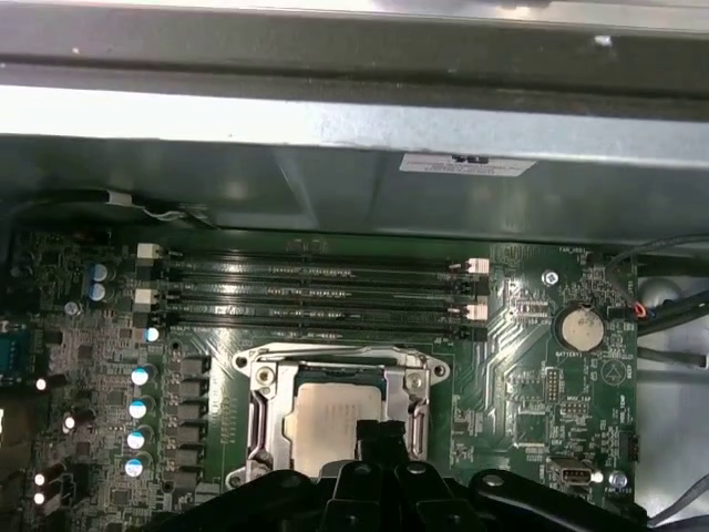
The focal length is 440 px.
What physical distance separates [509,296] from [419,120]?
0.166 m

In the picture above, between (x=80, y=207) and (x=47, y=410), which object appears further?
(x=47, y=410)

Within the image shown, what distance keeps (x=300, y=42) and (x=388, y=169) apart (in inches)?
2.06

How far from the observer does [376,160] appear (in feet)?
0.342

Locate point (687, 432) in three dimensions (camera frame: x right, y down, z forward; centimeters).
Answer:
(17.2, 8.3, 22.3)

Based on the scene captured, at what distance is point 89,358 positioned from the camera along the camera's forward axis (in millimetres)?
206

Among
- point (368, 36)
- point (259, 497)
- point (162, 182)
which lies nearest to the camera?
point (368, 36)

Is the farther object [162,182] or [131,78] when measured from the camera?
[162,182]

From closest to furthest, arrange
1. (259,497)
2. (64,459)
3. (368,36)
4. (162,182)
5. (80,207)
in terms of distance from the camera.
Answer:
(368,36)
(259,497)
(162,182)
(80,207)
(64,459)

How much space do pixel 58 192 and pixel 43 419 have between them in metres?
0.117

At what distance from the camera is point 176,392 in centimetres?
20.6

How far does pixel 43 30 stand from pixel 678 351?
28.2 centimetres

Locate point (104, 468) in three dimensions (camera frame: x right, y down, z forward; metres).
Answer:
(-0.116, 0.093, 0.204)

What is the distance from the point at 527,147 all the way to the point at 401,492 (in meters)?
0.088

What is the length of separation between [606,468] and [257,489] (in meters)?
0.181

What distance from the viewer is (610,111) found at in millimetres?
63

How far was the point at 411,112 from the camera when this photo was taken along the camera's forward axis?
63 mm

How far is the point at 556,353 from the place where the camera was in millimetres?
210

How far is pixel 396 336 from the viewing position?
0.208 m

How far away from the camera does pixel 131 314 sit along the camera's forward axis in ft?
0.682

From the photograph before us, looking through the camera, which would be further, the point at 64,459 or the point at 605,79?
the point at 64,459

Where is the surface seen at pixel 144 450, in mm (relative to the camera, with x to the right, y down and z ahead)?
(-97, 84, 205)

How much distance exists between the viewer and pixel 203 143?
6.4 cm
